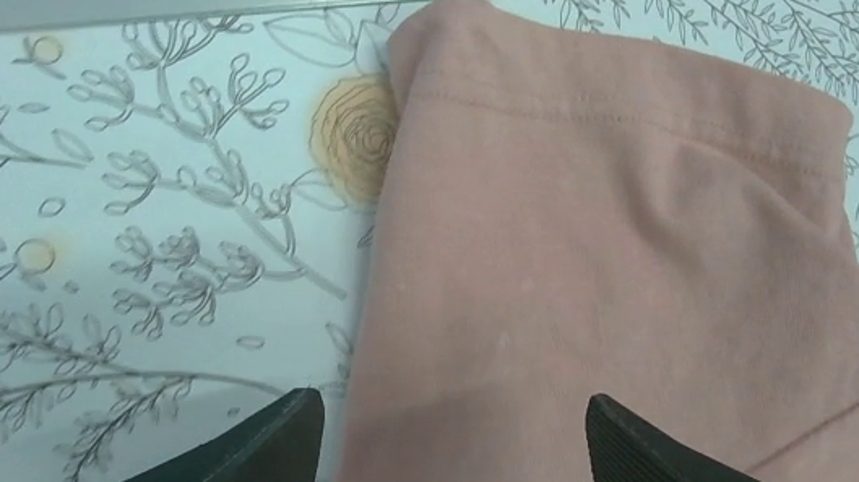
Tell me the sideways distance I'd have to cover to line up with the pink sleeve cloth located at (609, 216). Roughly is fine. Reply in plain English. Roughly 49 mm to the right for the pink sleeve cloth.
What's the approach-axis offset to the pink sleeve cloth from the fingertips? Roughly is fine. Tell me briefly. Roughly 72 mm.
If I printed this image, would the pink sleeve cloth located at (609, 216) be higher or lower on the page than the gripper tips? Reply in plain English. The pink sleeve cloth located at (609, 216) is higher in the image.
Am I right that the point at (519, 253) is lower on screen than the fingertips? No.
